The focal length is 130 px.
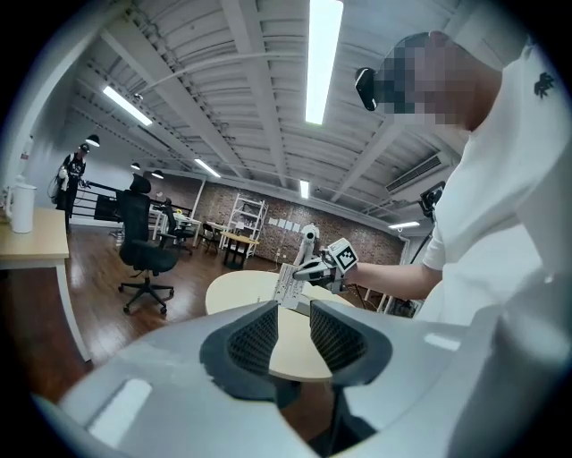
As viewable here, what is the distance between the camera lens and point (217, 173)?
4.053 metres

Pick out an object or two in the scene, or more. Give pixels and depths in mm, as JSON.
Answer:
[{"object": "card", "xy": [286, 284], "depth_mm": 384}]

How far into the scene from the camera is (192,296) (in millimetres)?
1450

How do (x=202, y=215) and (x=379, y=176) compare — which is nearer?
(x=379, y=176)

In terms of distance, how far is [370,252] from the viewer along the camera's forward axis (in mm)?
4451

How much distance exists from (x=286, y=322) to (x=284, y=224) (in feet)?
13.707

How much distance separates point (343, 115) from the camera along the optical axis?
1.516m

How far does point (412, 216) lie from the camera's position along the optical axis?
133.56 inches

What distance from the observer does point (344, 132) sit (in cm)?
182.8

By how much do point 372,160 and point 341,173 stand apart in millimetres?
1181

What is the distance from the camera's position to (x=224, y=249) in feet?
14.273

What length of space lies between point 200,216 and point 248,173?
2.595 metres

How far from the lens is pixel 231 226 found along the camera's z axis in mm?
4542

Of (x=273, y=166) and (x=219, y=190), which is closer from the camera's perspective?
(x=273, y=166)

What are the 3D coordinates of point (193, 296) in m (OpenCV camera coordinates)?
(-1.252, 0.849, 1.455)

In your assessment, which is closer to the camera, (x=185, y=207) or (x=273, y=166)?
(x=273, y=166)

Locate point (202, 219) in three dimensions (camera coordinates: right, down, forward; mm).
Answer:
(-3455, -488, 4841)

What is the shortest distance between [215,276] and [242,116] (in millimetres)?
3063
